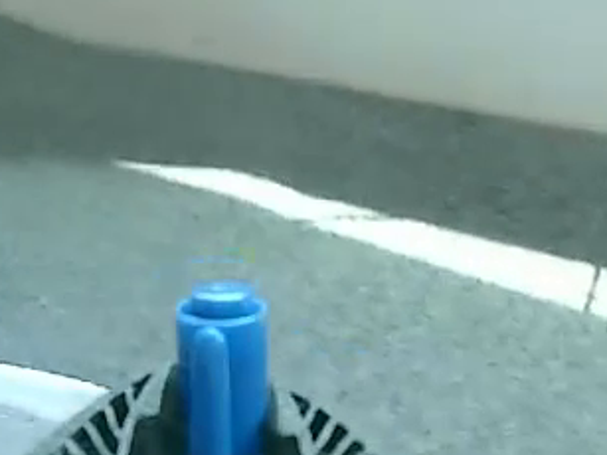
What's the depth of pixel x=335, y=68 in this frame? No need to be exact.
595 mm

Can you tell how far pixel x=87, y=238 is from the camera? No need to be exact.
547 mm

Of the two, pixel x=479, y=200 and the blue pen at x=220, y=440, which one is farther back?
Pixel x=479, y=200

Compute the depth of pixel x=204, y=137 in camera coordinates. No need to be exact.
594 mm

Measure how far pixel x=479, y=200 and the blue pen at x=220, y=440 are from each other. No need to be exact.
397 mm

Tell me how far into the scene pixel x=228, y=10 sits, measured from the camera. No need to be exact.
606 mm

